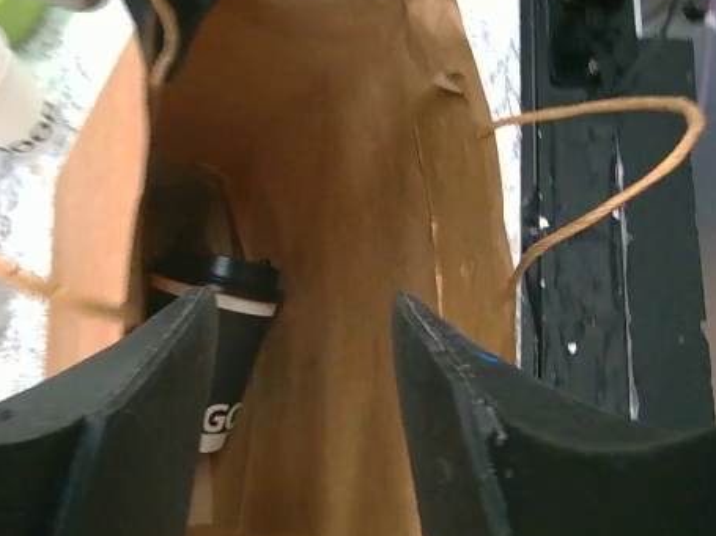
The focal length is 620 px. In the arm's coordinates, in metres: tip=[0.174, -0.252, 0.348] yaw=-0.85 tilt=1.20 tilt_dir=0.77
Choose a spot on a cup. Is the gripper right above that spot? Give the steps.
Cup: at (246, 285)
Spot straight below the gripper: (351, 377)
Offset right in the picture ≈ -0.065 m
Offset up in the picture ≈ 0.059 m
Picture right, in the arm's axes = (cos(yaw), sin(yaw)) = (cos(-0.85), sin(-0.85)) = (0.660, -0.751)
Picture up, in the arm's axes = (-sin(yaw), cos(yaw)) = (0.751, 0.660)
Move = offset right × picture right + offset up × picture up = -0.065 × (0.660, -0.751) + 0.059 × (0.751, 0.660) = (0.001, 0.088) m
Goal = tip + move = (0.174, -0.252) + (0.001, 0.088) = (0.175, -0.164) m
Length of the move = √(0.001² + 0.088²) = 0.088 m
Lined up (within 0.02 m)? 0.088 ≥ 0.02, so no
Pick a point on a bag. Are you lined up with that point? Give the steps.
Bag: at (326, 96)
Spot straight below the gripper: (351, 377)
Offset right in the picture ≈ -0.010 m
Offset up in the picture ≈ 0.159 m
Picture right, in the arm's axes = (cos(yaw), sin(yaw)) = (cos(-0.85), sin(-0.85)) = (0.660, -0.751)
Picture up, in the arm's axes = (-sin(yaw), cos(yaw)) = (0.751, 0.660)
Move = offset right × picture right + offset up × picture up = -0.010 × (0.660, -0.751) + 0.159 × (0.751, 0.660) = (0.113, 0.112) m
Goal = tip + move = (0.174, -0.252) + (0.113, 0.112) = (0.287, -0.140) m
Length of the move = √(0.113² + 0.112²) = 0.159 m
Lined up (within 0.02 m)? 0.159 ≥ 0.02, so no
